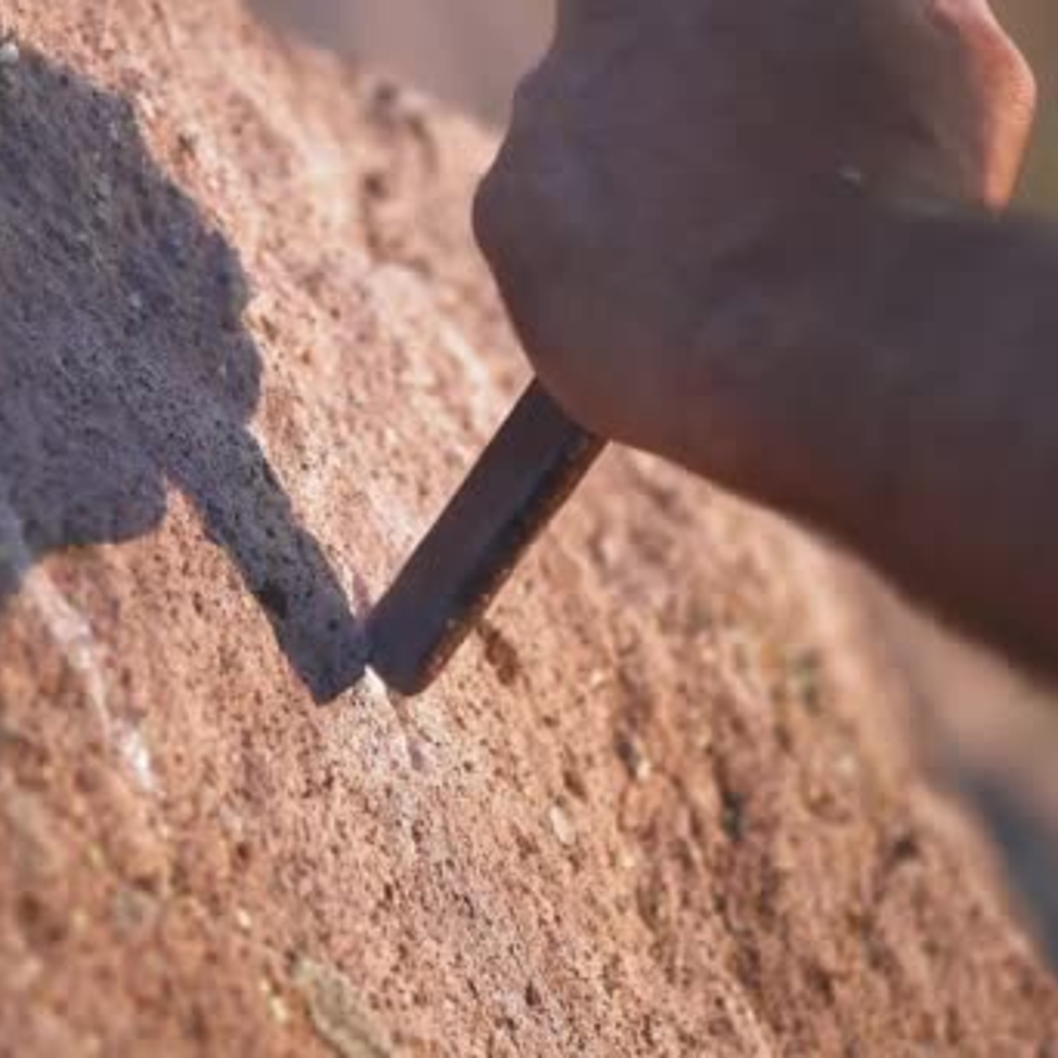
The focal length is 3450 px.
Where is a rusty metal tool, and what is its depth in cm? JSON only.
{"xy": [477, 539], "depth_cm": 72.7}
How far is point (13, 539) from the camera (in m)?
0.64
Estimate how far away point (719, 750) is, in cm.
85.3
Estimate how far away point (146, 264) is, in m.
0.74
